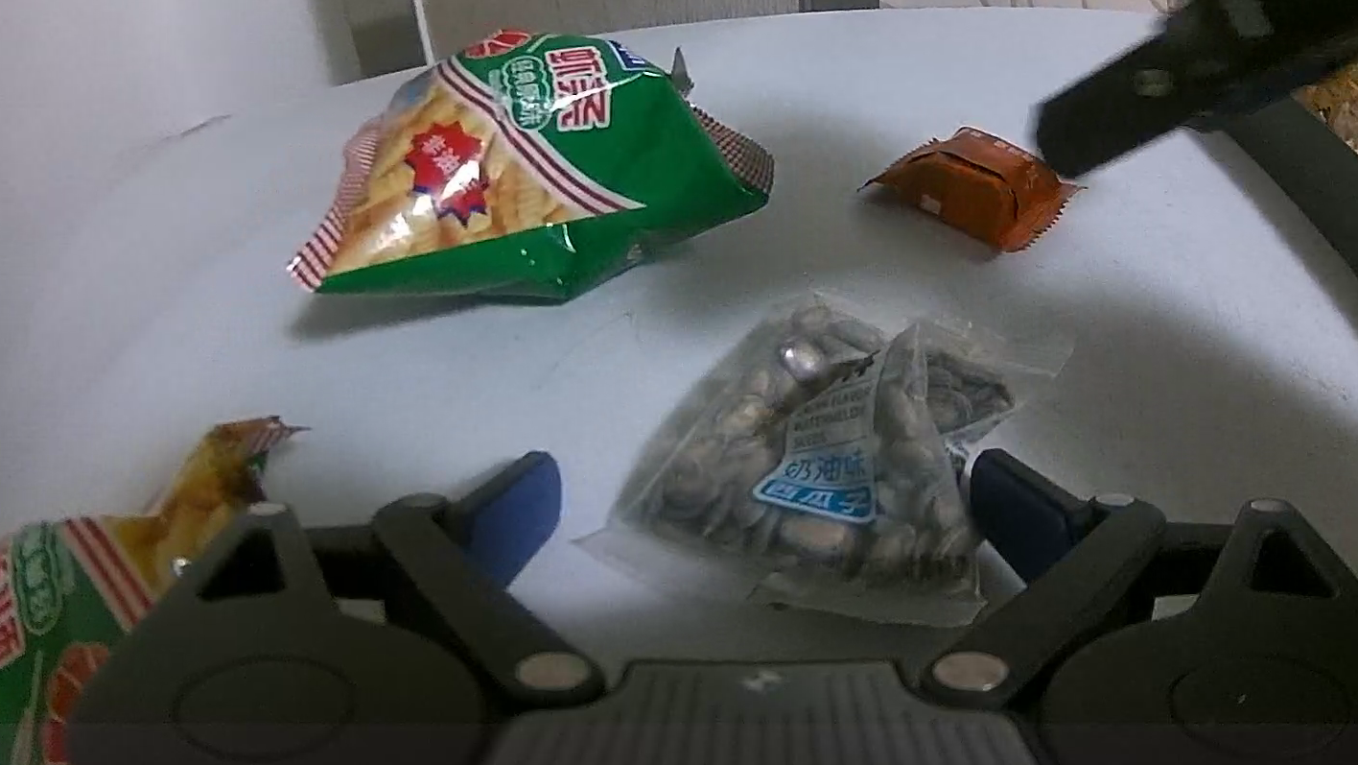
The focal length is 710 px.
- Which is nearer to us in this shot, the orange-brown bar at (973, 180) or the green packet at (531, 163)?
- The green packet
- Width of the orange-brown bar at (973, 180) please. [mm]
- 56 mm
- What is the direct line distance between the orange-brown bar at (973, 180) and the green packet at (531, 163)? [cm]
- 13.9 cm
